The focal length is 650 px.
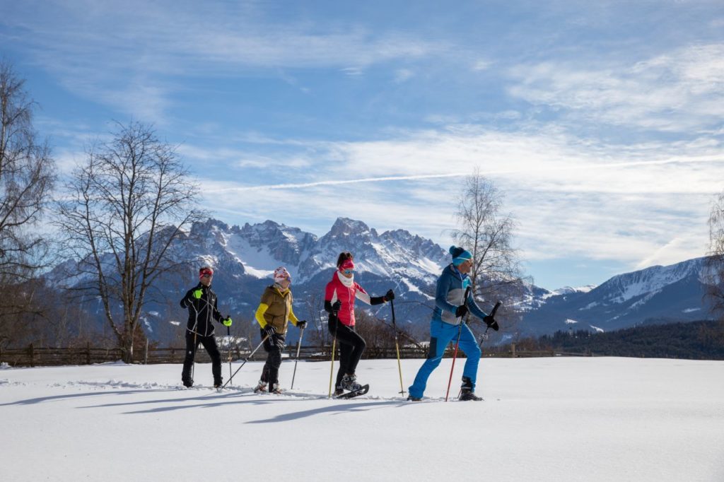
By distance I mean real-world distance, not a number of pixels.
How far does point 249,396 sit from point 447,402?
2.83 meters

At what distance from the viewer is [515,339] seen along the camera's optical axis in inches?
1973

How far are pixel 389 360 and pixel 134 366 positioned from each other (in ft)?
27.1

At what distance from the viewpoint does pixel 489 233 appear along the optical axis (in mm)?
34469

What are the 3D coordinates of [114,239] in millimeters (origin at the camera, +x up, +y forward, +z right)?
(68, 25219, -9514)

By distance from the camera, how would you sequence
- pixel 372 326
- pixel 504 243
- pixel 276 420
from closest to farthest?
1. pixel 276 420
2. pixel 504 243
3. pixel 372 326

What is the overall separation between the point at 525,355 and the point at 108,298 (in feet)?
74.8

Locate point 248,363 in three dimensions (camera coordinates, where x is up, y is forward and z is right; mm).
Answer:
(-3705, 19781, -3427)

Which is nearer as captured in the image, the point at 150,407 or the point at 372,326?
the point at 150,407

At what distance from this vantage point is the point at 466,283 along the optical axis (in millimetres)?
8914

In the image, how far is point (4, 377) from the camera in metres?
14.7

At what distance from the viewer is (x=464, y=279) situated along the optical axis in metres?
8.95

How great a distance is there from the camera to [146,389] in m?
10.5

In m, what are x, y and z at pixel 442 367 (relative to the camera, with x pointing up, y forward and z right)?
(-3.23, 16.66, 2.06)

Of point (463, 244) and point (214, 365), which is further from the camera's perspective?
point (463, 244)

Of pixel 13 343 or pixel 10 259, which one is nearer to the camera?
pixel 10 259

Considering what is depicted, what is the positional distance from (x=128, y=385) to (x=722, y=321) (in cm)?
3589

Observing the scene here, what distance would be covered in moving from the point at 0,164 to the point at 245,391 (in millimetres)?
17857

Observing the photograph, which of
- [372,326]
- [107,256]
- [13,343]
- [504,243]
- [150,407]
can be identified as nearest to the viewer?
[150,407]

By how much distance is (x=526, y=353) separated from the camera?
119 ft

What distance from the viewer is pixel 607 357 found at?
74.8 feet

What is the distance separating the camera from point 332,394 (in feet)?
31.0

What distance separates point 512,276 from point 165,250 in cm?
1774
